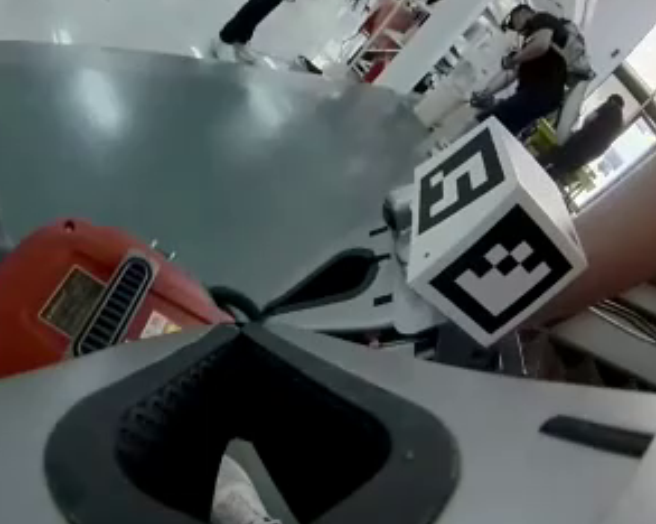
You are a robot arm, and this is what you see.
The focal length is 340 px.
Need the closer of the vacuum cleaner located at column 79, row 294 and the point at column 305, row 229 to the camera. The vacuum cleaner located at column 79, row 294
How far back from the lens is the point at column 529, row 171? 0.162 metres
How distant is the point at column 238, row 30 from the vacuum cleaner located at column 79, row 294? 2.395 metres
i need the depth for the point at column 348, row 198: 1.444 metres
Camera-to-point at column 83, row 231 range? 0.278 metres
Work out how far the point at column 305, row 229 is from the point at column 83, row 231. 0.912 metres
